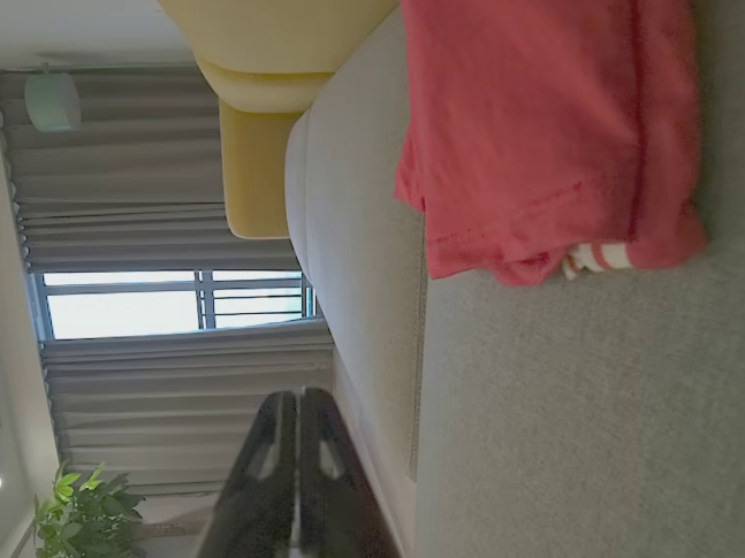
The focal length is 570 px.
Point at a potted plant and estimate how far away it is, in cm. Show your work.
Position in the image: (84, 525)
Endpoints: (34, 539), (135, 531)
Size in the image = √((135 − 34)² + (539 − 531)²) = 101 px
Physical size ≈ 60.2 cm
Distance from the camera = focal length × physical size ÷ size in the image = 570 × 60.2 ÷ 101 = 339.7 cm
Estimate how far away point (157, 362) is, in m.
4.046
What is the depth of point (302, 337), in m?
4.043
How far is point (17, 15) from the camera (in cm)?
206.1
